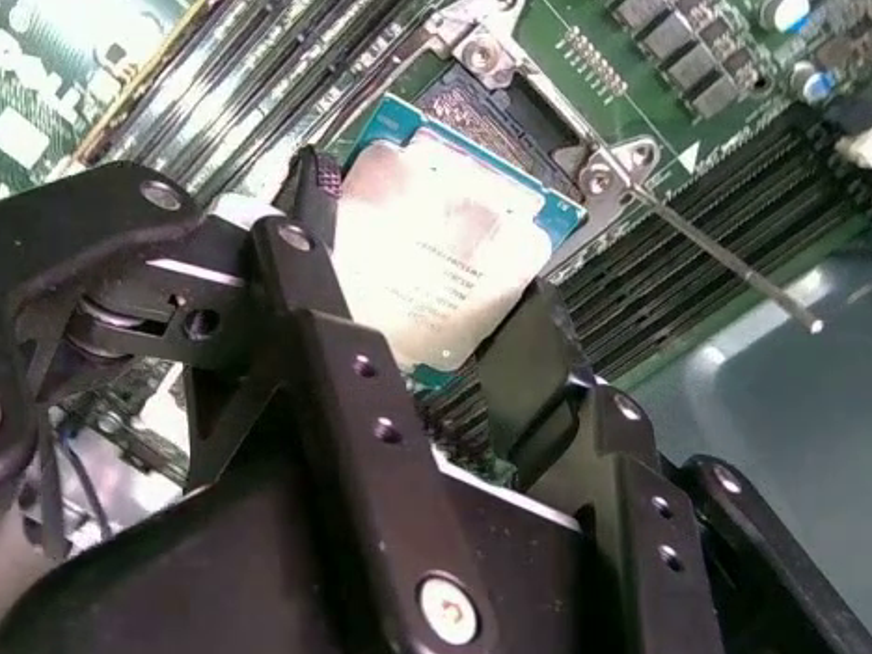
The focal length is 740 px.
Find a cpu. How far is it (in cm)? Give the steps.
Pixel: (453, 261)
Opposite edges: (339, 192), (516, 301)
Size in pixels = sqrt((516 - 339)**2 + (301 - 192)**2) = 208 px
Physical size ~ 4.4 cm
Distance from the camera = focal length * physical size / size in pixels = 740 * 4.4 / 208 = 15.7 cm
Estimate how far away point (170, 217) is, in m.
0.11
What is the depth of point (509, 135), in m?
0.19
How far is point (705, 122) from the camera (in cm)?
19.2
